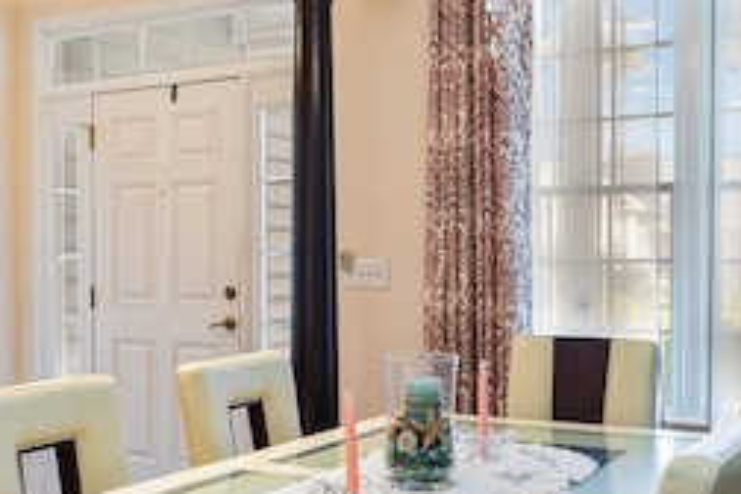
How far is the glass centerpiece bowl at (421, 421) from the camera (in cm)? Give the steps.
Edges: (423, 352), (419, 489)
Physical size ≈ 26.0 cm
Apparent size = sqrt((423 - 419)^2 + (489 - 352)^2) = 137 px
Focal length ≈ 990 px
Depth = focal length * physical size / apparent size = 990 * 26.0 / 137 = 187.9 cm
